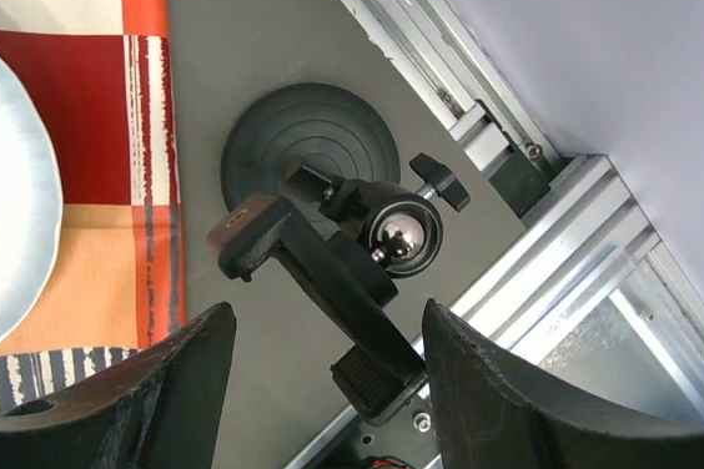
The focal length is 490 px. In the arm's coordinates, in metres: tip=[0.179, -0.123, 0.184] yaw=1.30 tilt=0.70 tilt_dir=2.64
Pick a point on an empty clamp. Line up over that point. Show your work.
Empty clamp: pixel (317, 272)
Spot straight below the gripper: (328, 311)
Error right in the image: about -0.006 m
Error up in the image: about 0.016 m
Image right, in the arm's axes = (cos(yaw), sin(yaw)) = (cos(1.30), sin(1.30)) = (0.267, 0.964)
Image up, in the arm's axes = (-sin(yaw), cos(yaw)) = (-0.964, 0.267)
Move = error right * image right + error up * image up = -0.006 * (0.267, 0.964) + 0.016 * (-0.964, 0.267) = (-0.017, -0.002) m
Target = tip + move = (0.179, -0.123) + (-0.017, -0.002) = (0.162, -0.125) m
Distance to move = sqrt((-0.017)^2 + (-0.002)^2) = 0.017 m
Lined up to begin with (within 0.02 m)? 0.017 < 0.02, so yes
